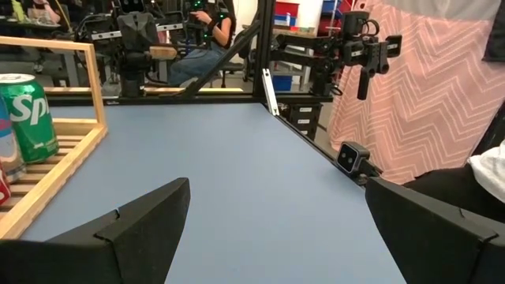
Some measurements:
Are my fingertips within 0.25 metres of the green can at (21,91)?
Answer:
no
